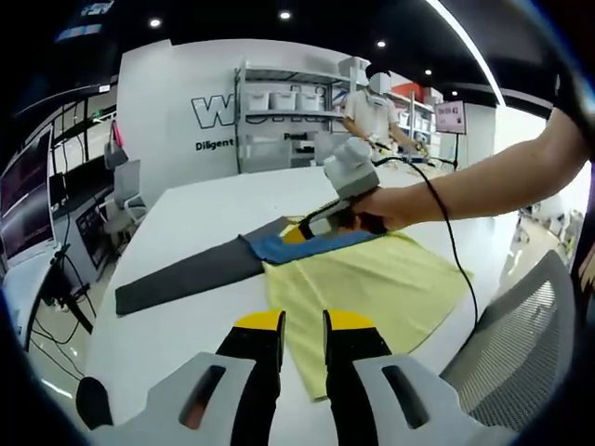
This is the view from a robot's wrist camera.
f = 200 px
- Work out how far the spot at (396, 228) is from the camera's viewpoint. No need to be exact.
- roughly 11 in
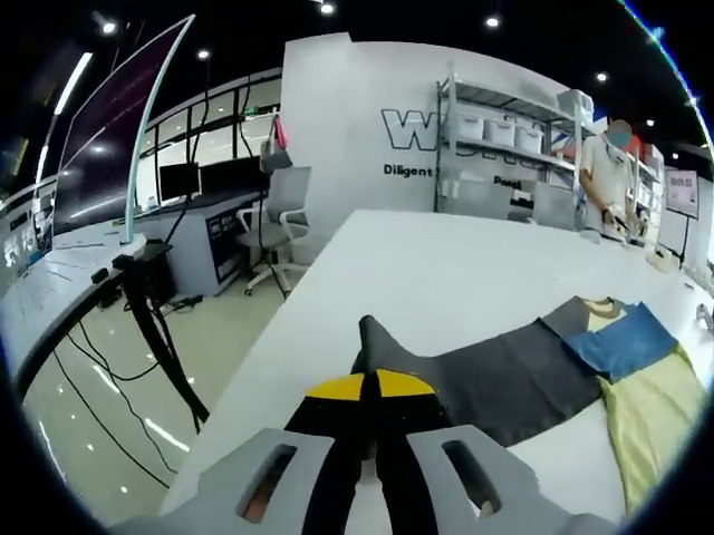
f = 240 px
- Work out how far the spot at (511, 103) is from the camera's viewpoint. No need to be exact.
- roughly 64 in
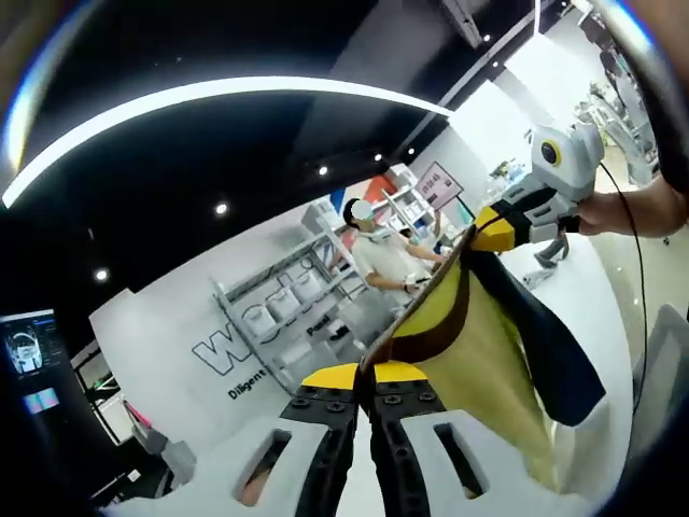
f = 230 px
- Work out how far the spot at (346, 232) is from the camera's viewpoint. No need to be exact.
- roughly 133 in
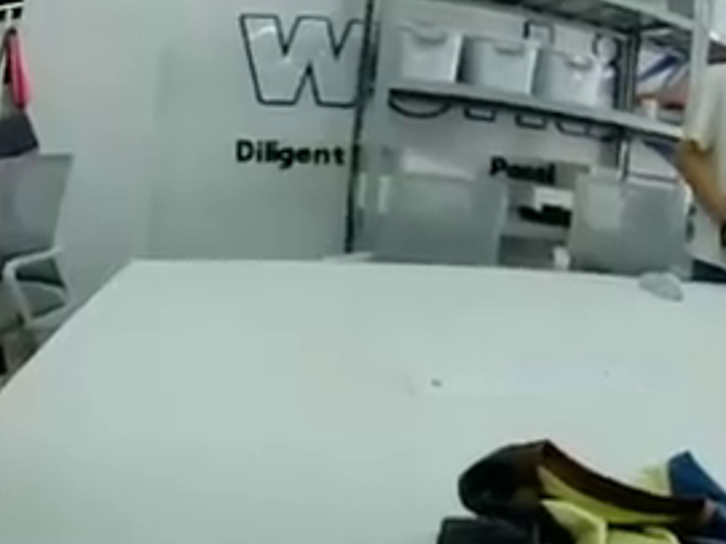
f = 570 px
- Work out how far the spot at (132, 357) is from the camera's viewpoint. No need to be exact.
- roughly 25 in
